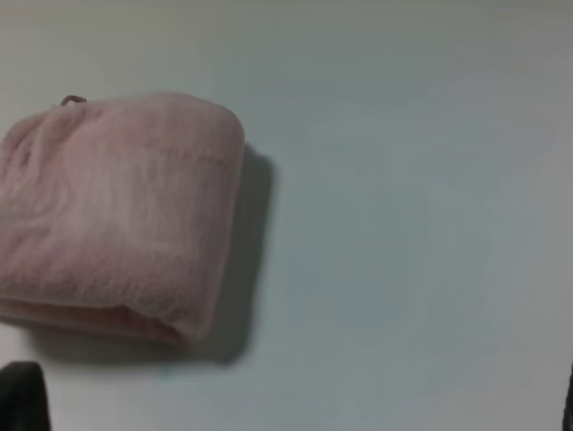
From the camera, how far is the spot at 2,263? 0.386 m.
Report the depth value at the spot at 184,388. 0.397 m.
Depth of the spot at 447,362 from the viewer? 0.401 m.
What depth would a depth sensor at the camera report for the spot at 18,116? 0.557 m.
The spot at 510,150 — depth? 0.511 m.
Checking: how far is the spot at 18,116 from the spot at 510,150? 0.389 m.
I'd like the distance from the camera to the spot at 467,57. 0.585 m.
